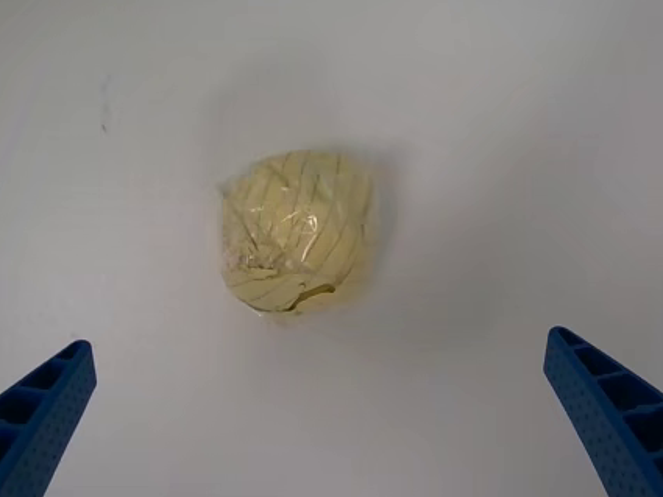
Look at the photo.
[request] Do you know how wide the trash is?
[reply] 2.3 inches
